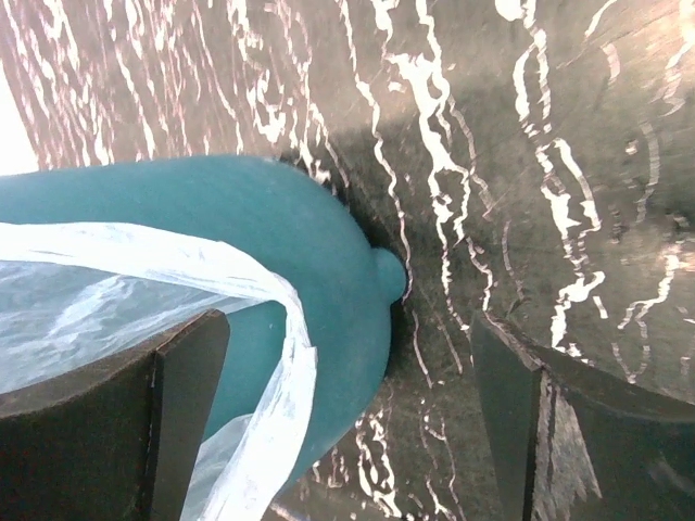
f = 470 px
[INFO] required lateral move for the trash bag located at (38, 297): left
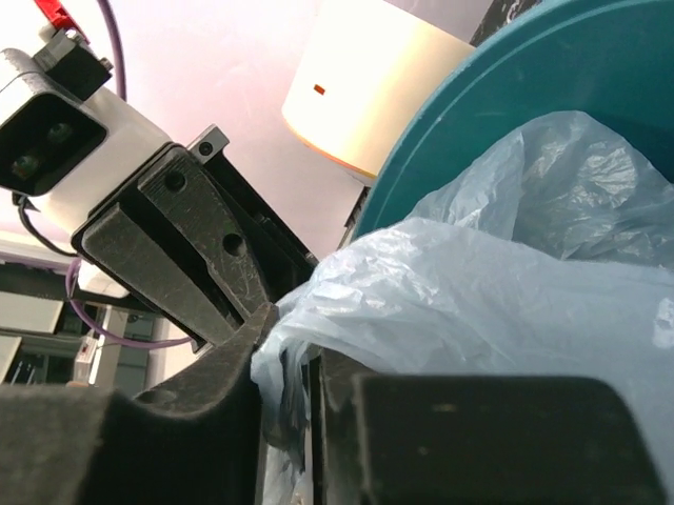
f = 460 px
[INFO] required lateral move for the trash bin located at (647, 63): right
